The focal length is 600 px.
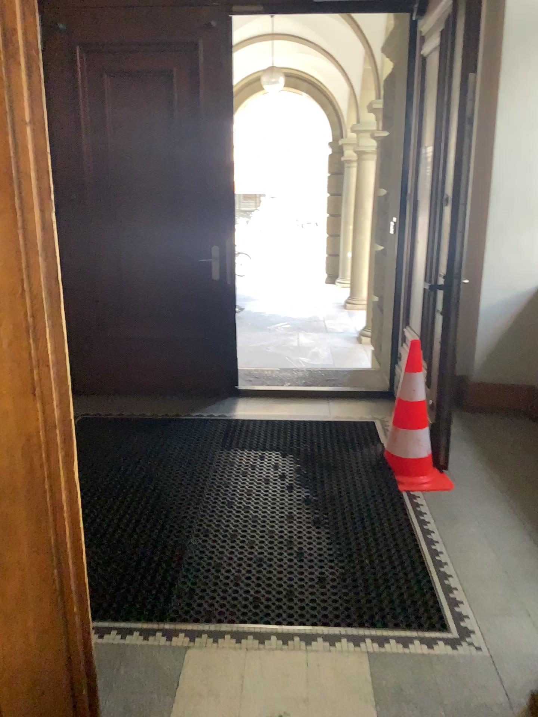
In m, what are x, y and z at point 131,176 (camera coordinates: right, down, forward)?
(-0.95, -1.21, 4.16)

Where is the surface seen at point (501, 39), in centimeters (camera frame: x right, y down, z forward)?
(142, -189, 362)

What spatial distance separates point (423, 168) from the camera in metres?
3.61

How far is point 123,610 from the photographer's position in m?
2.16

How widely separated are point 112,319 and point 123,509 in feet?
6.29

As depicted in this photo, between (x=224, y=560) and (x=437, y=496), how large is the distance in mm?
1147

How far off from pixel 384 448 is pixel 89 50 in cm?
317

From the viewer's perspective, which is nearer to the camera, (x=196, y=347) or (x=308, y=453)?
(x=308, y=453)

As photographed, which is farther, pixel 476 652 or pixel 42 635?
pixel 476 652

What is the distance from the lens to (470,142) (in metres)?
2.81

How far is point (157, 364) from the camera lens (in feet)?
14.6

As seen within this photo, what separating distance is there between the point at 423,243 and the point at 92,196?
2.31 metres

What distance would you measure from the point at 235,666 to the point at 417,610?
692 mm

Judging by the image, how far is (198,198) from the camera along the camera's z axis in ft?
13.6

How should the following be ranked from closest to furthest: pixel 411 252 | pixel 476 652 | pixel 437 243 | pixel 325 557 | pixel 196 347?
pixel 476 652
pixel 325 557
pixel 437 243
pixel 411 252
pixel 196 347

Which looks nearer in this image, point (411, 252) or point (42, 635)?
point (42, 635)

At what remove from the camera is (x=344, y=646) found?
6.50ft

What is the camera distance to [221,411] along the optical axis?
4.15m

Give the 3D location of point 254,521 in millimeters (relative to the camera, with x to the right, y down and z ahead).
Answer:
(-60, 788, 2764)

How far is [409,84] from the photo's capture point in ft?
11.9

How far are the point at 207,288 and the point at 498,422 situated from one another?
2200 millimetres

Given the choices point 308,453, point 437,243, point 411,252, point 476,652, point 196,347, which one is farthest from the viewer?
point 196,347

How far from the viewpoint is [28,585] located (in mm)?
1244
